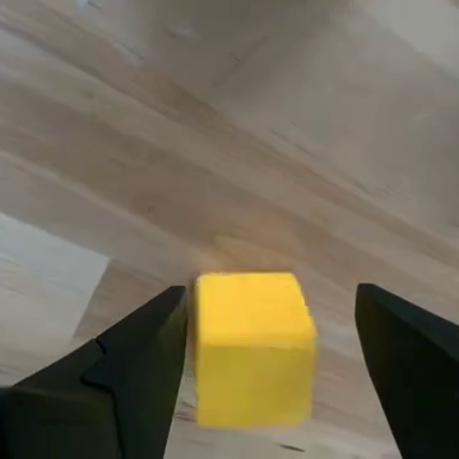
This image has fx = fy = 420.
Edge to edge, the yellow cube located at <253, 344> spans 2.8 centimetres.
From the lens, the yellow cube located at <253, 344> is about 9.6 centimetres away.
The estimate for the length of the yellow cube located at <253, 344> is 4.2 centimetres.
